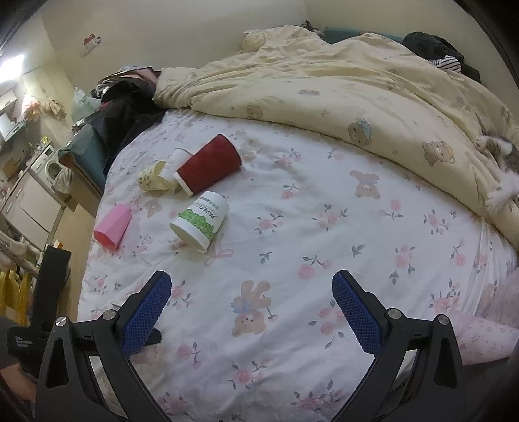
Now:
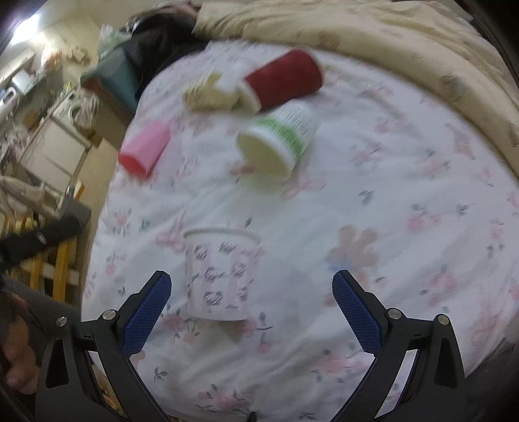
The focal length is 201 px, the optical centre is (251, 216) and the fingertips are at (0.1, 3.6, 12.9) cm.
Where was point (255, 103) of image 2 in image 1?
[187, 190]
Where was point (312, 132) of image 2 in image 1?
[223, 213]
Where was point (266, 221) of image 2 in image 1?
[194, 282]
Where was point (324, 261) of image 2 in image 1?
[230, 306]
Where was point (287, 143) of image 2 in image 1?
[200, 227]
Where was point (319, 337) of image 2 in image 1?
[231, 357]
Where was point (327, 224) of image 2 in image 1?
[233, 281]
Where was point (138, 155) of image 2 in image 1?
[109, 232]
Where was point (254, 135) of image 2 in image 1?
[177, 224]
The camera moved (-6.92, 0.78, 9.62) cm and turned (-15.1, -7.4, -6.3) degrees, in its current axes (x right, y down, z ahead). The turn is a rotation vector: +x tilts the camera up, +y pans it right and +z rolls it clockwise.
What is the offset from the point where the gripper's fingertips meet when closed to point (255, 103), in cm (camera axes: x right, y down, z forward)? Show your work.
Same point in image 1: (187, 190)
Lens distortion: too large to triangulate
Depth by eye ≈ 26.1 cm
Right of the camera ≈ 0.6 cm
Down from the camera ≈ -16.6 cm
From the fingertips = (right, down, depth) − fingertips = (0.6, -16.6, 26.1) − (0.1, 3.6, 12.9) = (0.5, -20.2, 13.2) cm
Between the fingers? no
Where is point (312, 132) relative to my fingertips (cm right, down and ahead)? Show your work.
Same point in image 1: (223, 213)
Lens distortion: too large to triangulate
Depth by eye ≈ 20.4 cm
Right of the camera ≈ 6.9 cm
Down from the camera ≈ -9.4 cm
From the fingertips = (right, down, depth) − fingertips = (6.9, -9.4, 20.4) − (0.1, 3.6, 12.9) = (6.8, -13.0, 7.5) cm
Between the fingers? no
